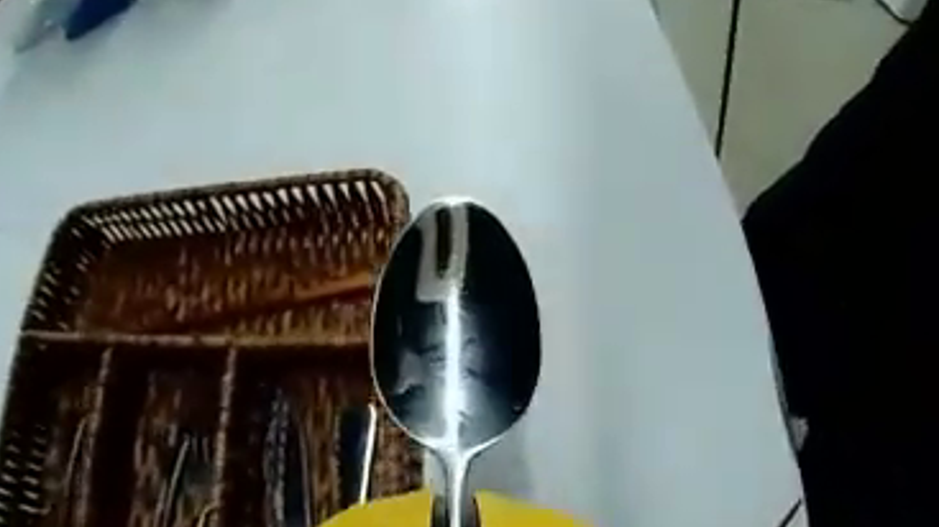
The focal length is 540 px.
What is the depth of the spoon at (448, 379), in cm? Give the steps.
True span ≈ 3.8 cm
Opposite edges: (374, 379), (536, 379)
Span in pixels = 536 − 374 = 162 px
Distance = focal length × true span / span in pixels = 540 × 3.8 / 162 = 12.7 cm
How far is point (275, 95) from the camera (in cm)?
41.6
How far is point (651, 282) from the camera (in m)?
0.293
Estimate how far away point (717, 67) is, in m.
1.441
